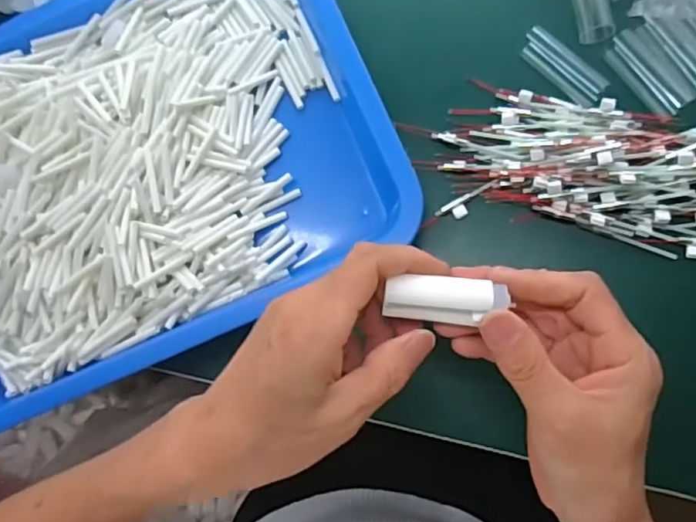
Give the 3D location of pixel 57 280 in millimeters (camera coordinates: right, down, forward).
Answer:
(-184, 12, 372)

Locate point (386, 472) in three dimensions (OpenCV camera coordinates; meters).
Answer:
(0.032, 0.175, 0.485)

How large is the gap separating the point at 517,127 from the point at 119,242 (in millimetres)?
260

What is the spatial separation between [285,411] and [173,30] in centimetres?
29.0

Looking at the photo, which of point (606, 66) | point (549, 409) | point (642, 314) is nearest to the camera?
point (549, 409)

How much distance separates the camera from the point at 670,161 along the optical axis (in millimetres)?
342

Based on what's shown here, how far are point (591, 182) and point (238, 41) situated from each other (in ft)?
0.824

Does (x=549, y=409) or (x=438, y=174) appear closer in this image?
(x=549, y=409)

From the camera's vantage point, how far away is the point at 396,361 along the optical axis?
0.261 meters

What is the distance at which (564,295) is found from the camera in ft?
0.865

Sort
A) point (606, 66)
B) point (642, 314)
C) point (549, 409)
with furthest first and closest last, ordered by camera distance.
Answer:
point (642, 314), point (606, 66), point (549, 409)

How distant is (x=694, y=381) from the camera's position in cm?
53.4

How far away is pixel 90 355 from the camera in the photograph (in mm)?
368

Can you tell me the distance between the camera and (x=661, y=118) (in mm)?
351

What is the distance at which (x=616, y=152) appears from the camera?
342mm

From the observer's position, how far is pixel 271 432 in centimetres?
24.9

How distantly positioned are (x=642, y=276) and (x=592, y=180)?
0.273 m

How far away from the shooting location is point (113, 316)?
368mm

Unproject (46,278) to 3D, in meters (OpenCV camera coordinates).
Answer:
(-0.190, 0.011, 0.372)

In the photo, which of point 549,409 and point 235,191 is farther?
point 235,191

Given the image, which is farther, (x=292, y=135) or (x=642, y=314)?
(x=642, y=314)

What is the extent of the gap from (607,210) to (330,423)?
0.214 metres

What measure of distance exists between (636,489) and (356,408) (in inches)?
5.05
